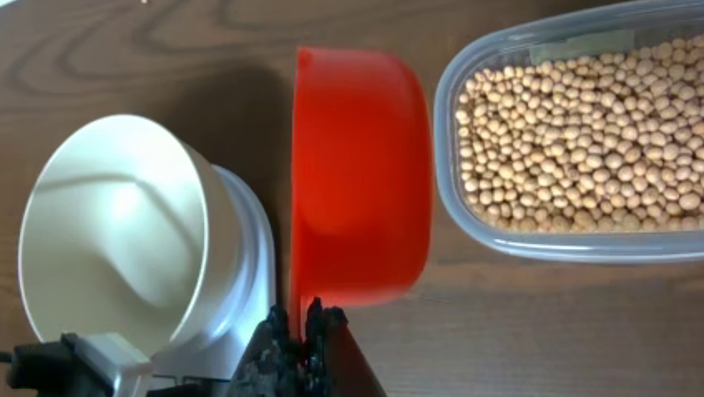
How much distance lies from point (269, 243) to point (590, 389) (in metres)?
0.212

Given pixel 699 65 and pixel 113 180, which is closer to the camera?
pixel 699 65

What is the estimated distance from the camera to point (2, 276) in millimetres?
513

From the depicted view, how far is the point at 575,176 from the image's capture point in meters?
0.281

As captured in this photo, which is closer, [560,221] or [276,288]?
[560,221]

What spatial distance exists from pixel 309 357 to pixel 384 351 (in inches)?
11.44

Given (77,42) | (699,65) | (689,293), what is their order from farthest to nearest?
(77,42)
(689,293)
(699,65)

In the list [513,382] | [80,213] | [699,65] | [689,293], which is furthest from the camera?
[80,213]

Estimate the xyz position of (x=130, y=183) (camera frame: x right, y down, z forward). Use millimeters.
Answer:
(-171, -11, 398)

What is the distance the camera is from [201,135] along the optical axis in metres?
0.442

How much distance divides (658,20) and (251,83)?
278 mm

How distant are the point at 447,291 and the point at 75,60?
0.430 m

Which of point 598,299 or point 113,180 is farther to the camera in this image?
point 113,180

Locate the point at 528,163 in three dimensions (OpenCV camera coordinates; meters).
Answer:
(0.090, -0.018, 0.289)

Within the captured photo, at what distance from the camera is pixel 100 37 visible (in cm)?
50.8

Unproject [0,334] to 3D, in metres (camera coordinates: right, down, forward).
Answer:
(-0.348, 0.136, 0.502)

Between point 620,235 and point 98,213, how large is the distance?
345 mm

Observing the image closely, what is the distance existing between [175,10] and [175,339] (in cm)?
31.3

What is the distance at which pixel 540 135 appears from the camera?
0.954 feet

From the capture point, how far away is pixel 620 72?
0.287 metres

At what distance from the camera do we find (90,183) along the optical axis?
0.383m

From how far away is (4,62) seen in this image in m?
0.564

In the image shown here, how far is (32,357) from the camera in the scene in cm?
26.6
